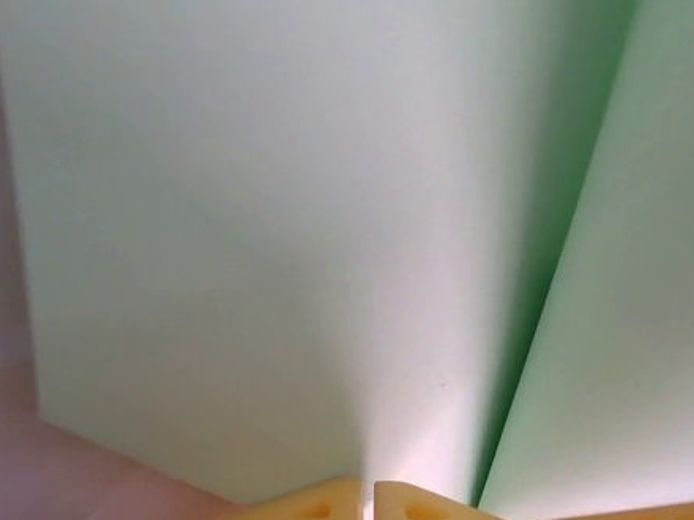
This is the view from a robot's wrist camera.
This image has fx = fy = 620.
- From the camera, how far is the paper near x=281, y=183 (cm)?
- Around 7.2 centimeters.
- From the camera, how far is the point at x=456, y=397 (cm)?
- Around 10.7 centimeters.
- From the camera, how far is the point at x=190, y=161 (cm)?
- Around 6.5 centimeters.
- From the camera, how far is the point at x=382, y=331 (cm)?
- Around 9.1 centimeters.
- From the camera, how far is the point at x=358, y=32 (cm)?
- Around 7.0 centimeters.
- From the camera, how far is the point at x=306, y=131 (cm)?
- Around 7.1 centimeters.
